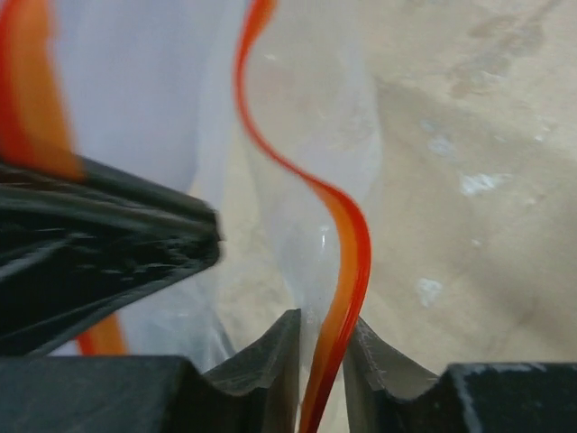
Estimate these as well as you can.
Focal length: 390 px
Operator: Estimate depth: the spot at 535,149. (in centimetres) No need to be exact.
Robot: Roughly 20 cm from the viewpoint.
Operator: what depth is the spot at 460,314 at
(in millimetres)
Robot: 214 mm from the camera.
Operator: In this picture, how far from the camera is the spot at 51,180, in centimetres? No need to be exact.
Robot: Depth: 8 cm.
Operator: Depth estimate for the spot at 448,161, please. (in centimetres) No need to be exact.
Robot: 23 cm from the camera.
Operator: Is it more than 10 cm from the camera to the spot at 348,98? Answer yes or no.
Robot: yes
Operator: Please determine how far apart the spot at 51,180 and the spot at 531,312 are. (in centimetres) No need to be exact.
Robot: They're about 21 cm apart.
